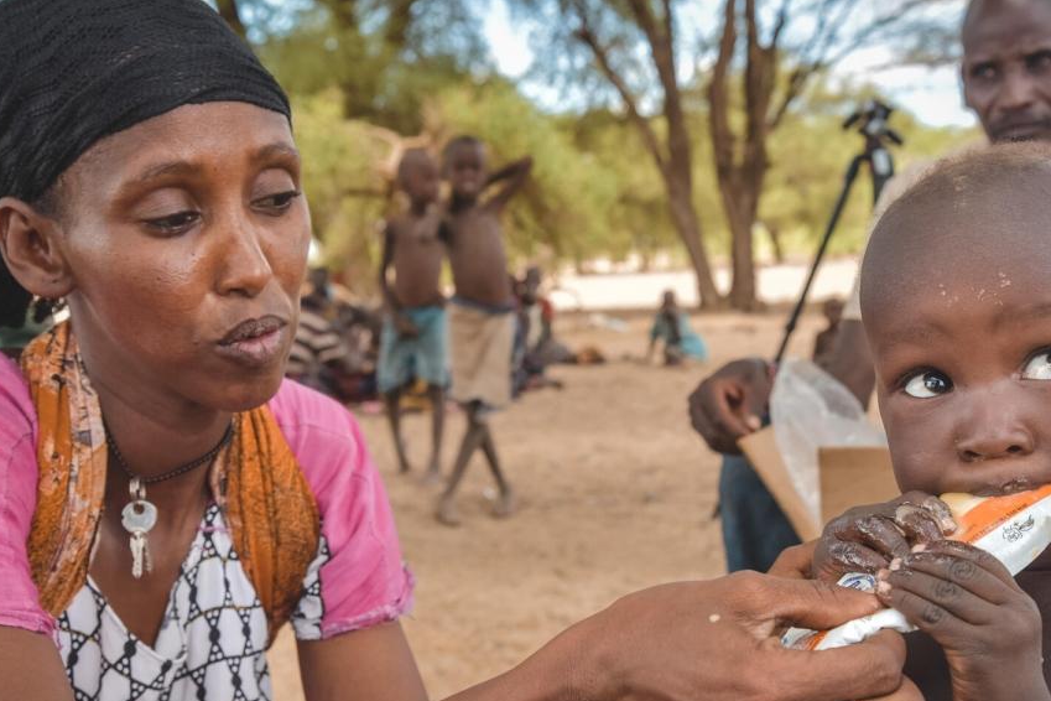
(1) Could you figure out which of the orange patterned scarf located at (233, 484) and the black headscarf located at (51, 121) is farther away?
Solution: That's the orange patterned scarf.
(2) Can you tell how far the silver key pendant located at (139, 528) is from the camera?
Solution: About 796 millimetres.
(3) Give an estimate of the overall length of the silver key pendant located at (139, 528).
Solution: It measures roughly 56 millimetres.
